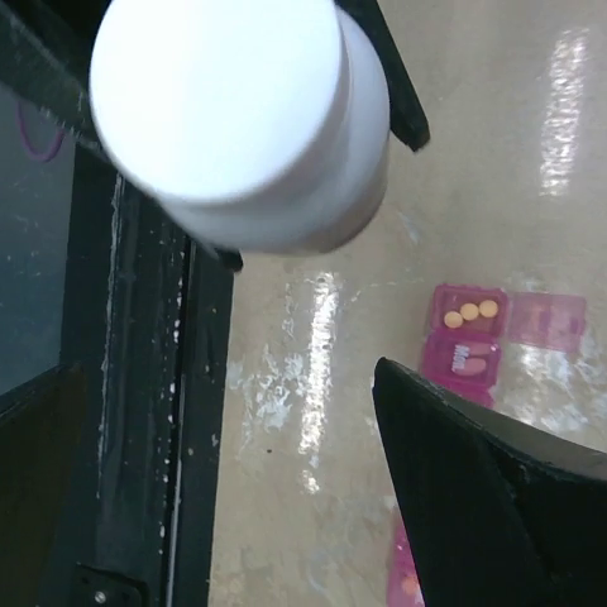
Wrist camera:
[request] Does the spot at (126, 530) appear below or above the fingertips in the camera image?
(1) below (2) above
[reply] 1
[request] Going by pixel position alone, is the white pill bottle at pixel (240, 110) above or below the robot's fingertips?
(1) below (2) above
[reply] 2
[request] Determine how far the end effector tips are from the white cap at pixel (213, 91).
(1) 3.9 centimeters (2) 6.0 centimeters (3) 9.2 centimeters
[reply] 3
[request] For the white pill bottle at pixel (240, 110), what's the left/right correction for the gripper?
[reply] right 0.3 centimeters
